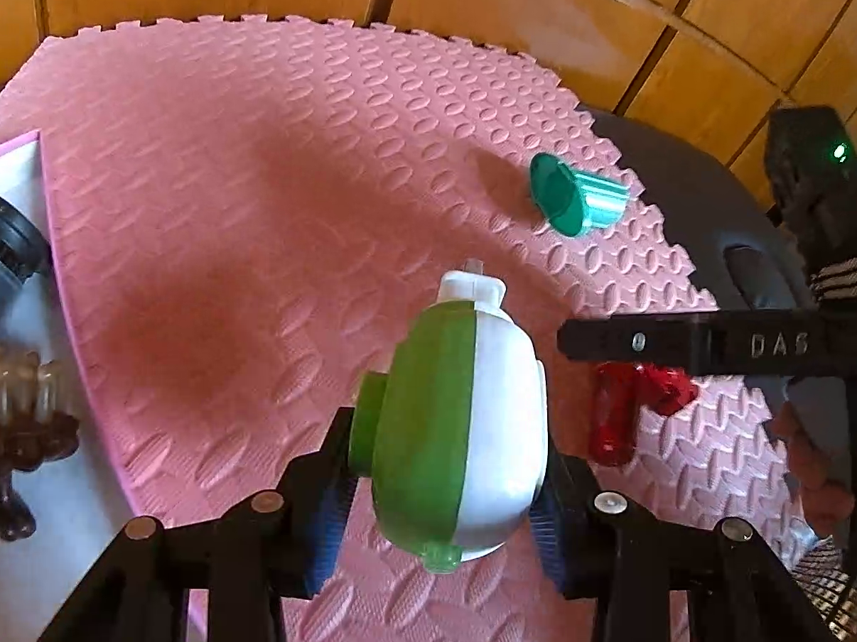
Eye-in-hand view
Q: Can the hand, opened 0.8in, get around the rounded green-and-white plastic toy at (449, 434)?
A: No
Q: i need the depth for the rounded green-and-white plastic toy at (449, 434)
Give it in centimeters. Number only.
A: 8.4
